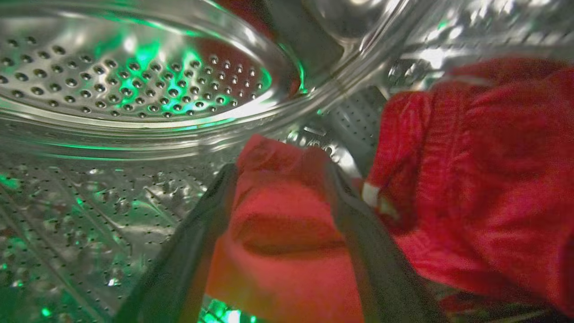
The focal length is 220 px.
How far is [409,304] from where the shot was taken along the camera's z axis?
0.169ft

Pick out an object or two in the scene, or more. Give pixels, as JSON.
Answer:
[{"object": "red garment", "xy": [278, 224]}]

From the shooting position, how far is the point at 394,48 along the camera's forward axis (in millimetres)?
264

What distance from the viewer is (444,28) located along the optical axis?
23.2cm
